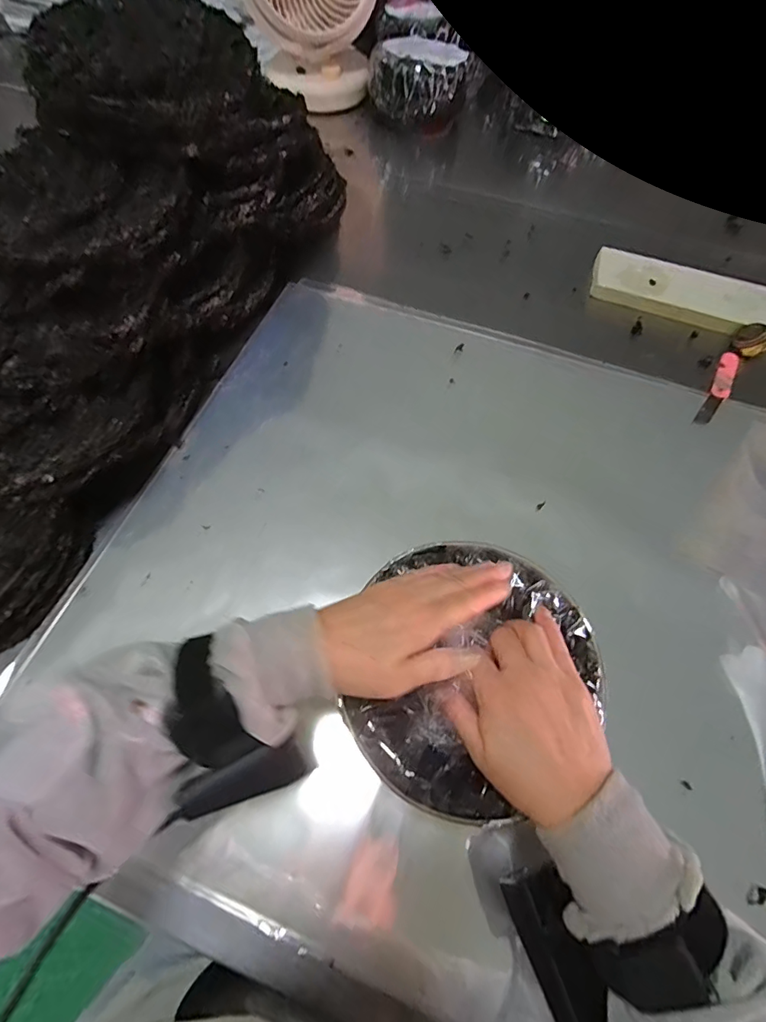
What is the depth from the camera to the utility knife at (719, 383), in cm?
56.8
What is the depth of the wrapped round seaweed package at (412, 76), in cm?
84.4
